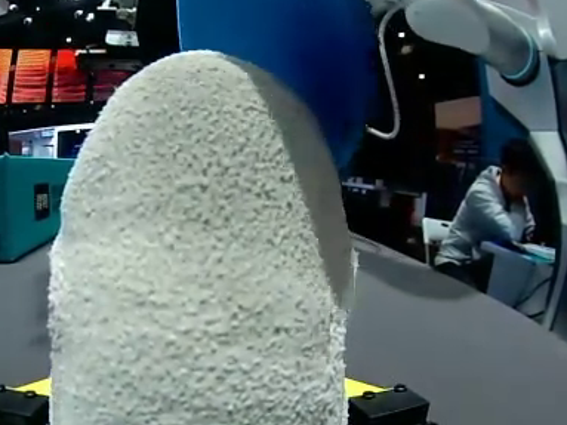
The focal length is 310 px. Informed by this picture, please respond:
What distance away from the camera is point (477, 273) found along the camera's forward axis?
1.26 meters

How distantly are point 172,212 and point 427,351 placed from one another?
0.737 feet

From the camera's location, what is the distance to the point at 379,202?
2.83 m

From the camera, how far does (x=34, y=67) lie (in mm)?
3752

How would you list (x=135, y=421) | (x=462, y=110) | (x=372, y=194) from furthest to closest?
(x=462, y=110) > (x=372, y=194) > (x=135, y=421)

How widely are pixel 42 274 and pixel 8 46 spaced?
6.12 meters

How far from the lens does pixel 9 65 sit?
3441 mm

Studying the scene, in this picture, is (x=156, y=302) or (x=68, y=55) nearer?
(x=156, y=302)

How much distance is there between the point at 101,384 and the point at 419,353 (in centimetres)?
22.2

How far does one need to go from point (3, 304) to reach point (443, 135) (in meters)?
4.93

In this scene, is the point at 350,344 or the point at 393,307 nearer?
the point at 350,344

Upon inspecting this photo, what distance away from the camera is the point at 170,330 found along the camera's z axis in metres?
0.04

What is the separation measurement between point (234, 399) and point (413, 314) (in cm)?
27.3

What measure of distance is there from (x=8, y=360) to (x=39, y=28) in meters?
6.16

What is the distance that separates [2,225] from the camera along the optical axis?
0.27 metres

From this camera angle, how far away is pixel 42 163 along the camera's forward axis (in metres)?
0.37

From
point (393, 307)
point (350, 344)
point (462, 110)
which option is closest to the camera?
point (350, 344)

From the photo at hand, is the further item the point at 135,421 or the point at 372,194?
the point at 372,194

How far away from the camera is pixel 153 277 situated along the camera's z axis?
0.156ft

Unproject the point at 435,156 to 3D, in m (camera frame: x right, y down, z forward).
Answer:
(2.266, -0.879, 4.187)

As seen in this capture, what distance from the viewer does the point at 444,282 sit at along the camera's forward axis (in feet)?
1.29

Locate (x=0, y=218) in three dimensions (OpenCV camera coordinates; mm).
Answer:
(-340, -8, 269)

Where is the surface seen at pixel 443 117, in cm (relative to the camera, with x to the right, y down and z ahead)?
(244.9, -146.9, 413.4)
